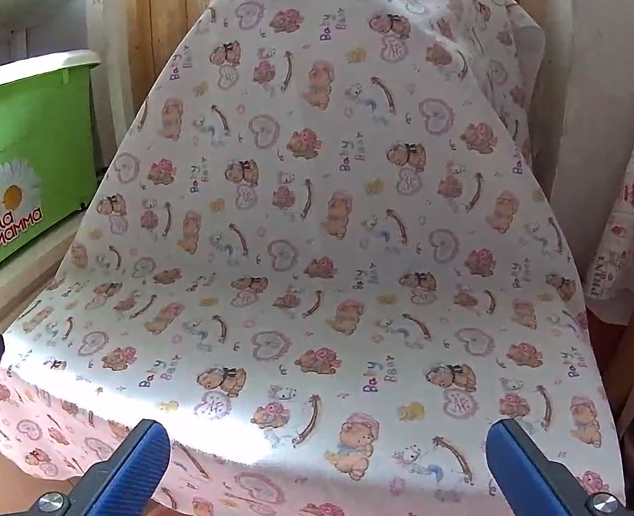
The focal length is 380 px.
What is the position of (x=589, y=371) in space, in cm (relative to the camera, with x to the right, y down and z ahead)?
(22.5, 8.6, 24.3)

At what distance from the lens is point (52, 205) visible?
0.50m

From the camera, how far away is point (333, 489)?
187 mm

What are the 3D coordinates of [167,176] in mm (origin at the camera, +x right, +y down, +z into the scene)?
(-170, -97, 406)

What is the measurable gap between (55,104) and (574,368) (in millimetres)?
723

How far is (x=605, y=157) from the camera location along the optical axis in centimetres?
39.6

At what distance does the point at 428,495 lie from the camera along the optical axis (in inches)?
6.88

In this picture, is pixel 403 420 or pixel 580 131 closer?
pixel 403 420

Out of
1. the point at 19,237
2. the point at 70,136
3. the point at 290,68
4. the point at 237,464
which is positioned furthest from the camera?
the point at 70,136

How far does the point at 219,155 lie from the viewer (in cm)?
38.9

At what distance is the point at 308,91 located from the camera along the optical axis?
34.4 centimetres

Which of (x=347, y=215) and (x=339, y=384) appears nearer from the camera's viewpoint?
(x=339, y=384)

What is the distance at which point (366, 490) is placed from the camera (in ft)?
0.60

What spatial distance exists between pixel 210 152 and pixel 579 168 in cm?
47.3

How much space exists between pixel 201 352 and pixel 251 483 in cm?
11.9

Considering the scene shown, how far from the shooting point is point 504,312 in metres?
0.32

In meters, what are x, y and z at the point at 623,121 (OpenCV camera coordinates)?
(0.406, -0.205, 0.364)

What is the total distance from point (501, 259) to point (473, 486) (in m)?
0.26

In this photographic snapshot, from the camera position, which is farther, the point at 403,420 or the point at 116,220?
the point at 116,220

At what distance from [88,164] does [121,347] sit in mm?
432

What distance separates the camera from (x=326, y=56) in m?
0.33

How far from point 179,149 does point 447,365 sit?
34.9 cm

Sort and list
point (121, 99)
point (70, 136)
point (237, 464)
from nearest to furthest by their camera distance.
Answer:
point (237, 464) → point (70, 136) → point (121, 99)
